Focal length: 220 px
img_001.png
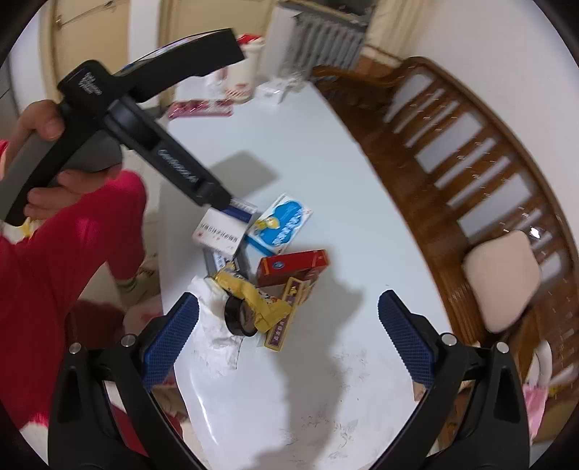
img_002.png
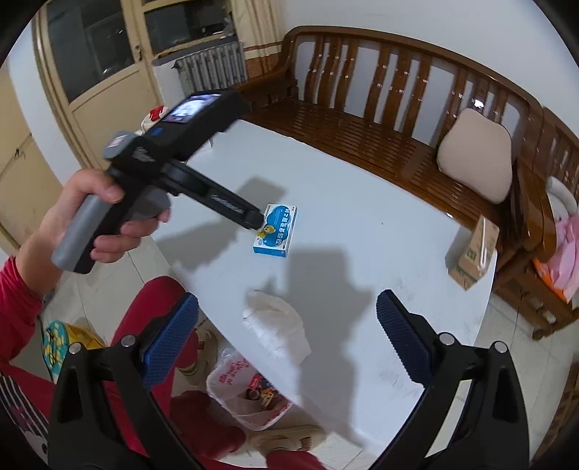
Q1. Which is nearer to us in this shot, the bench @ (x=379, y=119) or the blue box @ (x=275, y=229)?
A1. the blue box

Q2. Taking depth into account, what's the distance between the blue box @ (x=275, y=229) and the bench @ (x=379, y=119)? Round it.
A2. 115 cm

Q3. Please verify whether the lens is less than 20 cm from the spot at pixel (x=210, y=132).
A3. yes

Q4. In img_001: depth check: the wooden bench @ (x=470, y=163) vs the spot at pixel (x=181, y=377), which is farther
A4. the wooden bench @ (x=470, y=163)

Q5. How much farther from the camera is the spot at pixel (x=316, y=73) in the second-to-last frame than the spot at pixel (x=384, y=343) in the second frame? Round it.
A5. 66 cm

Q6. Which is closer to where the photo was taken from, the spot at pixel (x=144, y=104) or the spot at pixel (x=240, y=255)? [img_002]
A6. the spot at pixel (x=240, y=255)

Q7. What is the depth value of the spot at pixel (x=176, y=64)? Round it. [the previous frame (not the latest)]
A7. 9 cm

